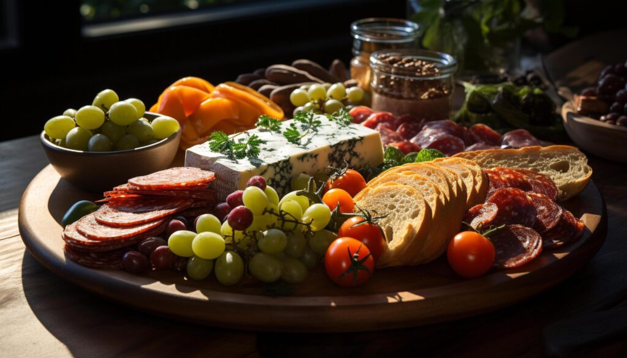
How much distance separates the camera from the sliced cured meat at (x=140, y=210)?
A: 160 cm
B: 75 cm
B
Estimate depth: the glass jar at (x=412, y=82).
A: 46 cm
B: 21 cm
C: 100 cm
C
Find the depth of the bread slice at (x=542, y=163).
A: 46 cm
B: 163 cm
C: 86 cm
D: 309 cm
C
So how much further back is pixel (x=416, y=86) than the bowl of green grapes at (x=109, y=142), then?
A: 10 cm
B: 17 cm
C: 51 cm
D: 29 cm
B
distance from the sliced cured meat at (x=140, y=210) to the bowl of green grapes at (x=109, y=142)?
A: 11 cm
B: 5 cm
A
